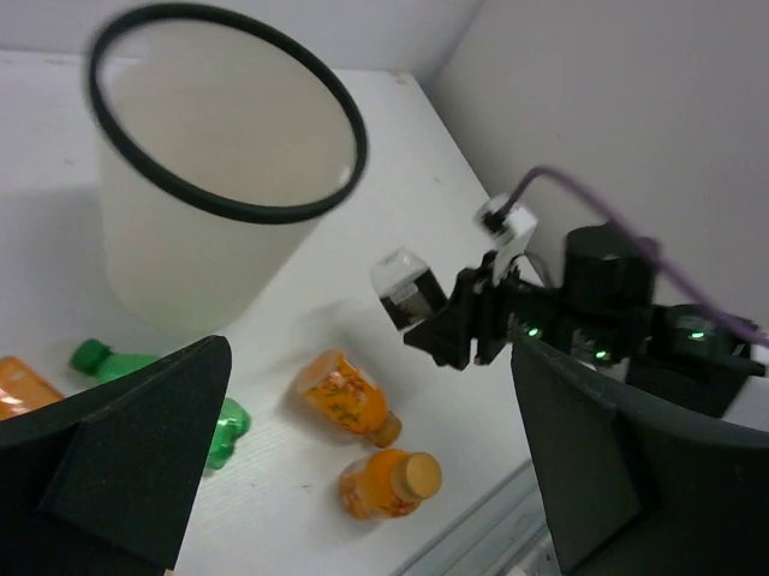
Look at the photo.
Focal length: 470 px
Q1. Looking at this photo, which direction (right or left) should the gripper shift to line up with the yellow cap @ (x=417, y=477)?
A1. right

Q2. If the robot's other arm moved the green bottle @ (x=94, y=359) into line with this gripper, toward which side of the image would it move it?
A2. right

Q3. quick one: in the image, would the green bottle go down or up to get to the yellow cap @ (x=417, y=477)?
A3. down

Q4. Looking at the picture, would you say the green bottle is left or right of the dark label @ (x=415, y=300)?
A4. left

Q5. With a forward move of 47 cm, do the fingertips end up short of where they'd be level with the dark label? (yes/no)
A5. no

